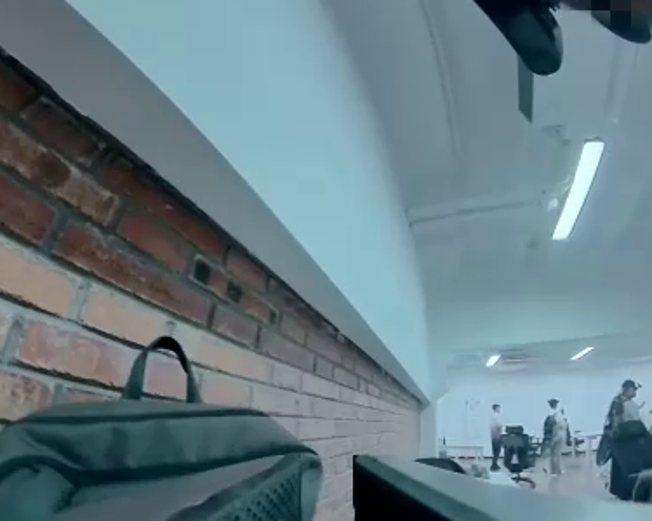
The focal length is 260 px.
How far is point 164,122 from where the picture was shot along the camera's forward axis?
9.76 inches

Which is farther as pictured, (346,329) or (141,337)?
(346,329)

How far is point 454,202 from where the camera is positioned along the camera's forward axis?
201.3 cm

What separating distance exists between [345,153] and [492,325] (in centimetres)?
293.8

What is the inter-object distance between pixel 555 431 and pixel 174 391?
5.47 meters

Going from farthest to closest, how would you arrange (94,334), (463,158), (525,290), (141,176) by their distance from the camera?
(525,290), (463,158), (141,176), (94,334)

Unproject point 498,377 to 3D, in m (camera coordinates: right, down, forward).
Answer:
(3.091, 1.916, 3.842)

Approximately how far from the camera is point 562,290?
98.31 inches

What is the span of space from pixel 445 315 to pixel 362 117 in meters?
2.71

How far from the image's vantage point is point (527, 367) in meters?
3.69

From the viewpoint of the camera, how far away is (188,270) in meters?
0.37

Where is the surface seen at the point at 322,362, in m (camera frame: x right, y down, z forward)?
(-0.010, 0.281, 0.693)

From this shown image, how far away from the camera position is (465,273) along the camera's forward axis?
3210 mm

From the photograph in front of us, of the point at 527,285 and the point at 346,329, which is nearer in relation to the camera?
the point at 346,329

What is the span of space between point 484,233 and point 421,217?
3.107ft

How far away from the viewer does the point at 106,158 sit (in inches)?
11.24

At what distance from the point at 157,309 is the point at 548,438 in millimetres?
5502

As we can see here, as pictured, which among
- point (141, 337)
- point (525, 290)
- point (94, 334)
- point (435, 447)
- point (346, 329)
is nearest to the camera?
point (94, 334)

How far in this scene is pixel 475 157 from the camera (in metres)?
2.06

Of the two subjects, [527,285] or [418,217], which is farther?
[527,285]

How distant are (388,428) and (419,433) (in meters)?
1.84

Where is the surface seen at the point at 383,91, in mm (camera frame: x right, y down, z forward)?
(374, -1158, 1712)

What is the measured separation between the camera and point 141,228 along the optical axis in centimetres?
31.7
